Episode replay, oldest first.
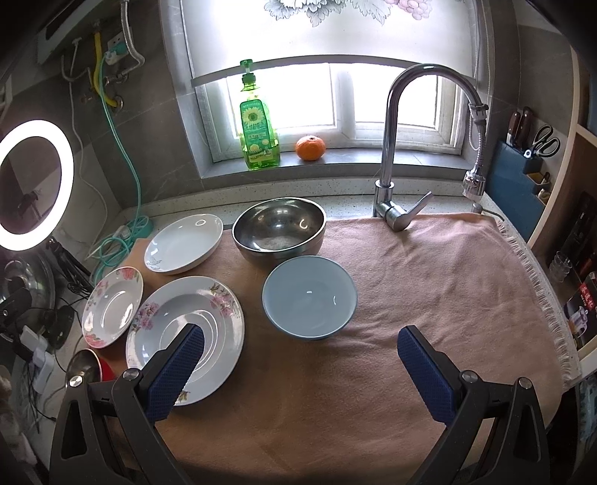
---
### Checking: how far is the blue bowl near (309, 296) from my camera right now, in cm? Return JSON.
{"value_cm": 29.4}

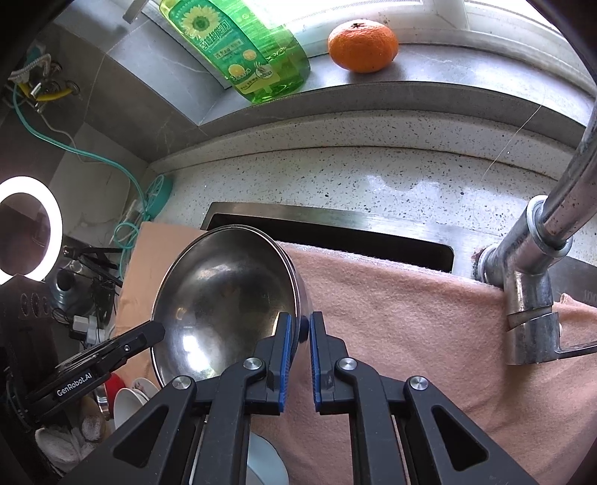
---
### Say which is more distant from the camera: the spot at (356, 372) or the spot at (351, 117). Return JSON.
{"value": "spot at (351, 117)"}

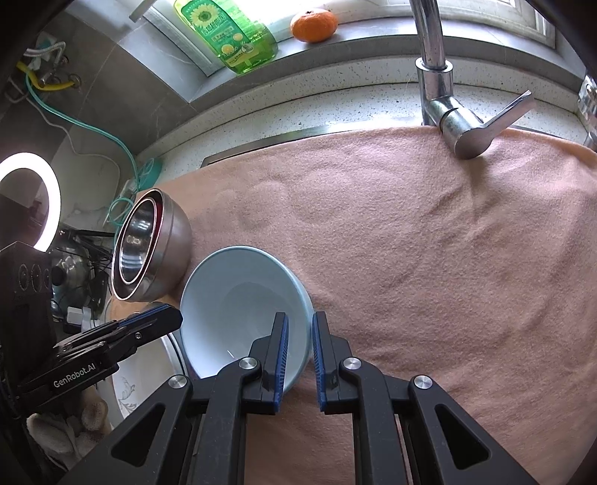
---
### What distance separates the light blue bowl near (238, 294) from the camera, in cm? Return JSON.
{"value_cm": 17.2}

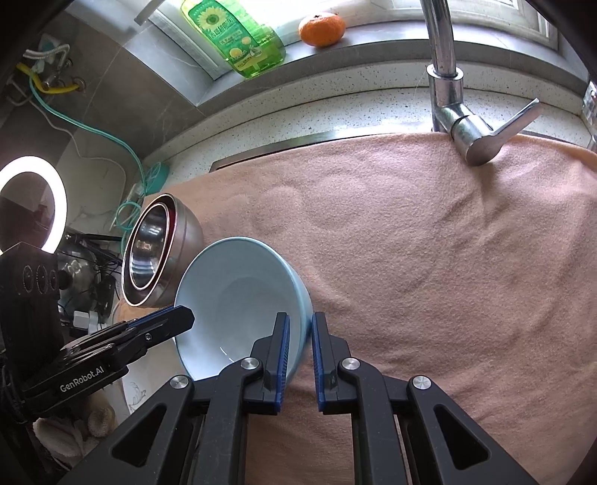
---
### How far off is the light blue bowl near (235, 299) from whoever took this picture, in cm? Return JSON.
{"value_cm": 17.0}

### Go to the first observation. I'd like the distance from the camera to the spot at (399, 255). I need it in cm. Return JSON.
{"value_cm": 36.7}

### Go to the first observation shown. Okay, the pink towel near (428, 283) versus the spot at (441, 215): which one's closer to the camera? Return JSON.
{"value": "pink towel near (428, 283)"}

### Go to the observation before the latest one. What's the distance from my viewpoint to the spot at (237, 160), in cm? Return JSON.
{"value_cm": 28.7}

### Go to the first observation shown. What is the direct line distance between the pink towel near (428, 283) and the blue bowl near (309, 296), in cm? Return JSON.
{"value_cm": 19.2}

